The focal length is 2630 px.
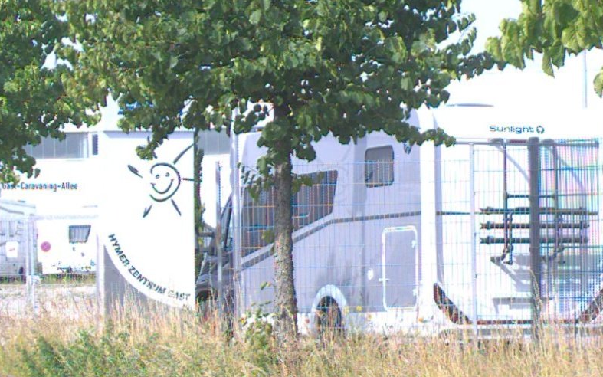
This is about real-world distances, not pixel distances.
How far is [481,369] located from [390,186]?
48.6 ft

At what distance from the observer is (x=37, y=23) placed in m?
23.8

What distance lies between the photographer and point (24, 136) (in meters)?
25.2

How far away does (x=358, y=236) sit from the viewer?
25.8 meters

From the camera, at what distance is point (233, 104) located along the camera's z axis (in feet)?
56.4

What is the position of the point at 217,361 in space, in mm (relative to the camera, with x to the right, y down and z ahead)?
(-551, 1115, 17072)

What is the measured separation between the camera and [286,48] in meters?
16.9

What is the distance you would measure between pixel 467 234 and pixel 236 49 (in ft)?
33.4

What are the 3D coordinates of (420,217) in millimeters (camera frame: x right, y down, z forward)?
(1246, 302, 27643)

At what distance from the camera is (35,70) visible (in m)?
23.6

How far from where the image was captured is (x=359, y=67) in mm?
17077

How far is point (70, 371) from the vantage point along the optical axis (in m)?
19.0

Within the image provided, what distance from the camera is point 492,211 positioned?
89.6 feet

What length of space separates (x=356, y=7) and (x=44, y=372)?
216 inches

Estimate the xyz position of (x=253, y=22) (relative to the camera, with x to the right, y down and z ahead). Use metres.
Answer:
(-0.31, -1.06, 17.00)
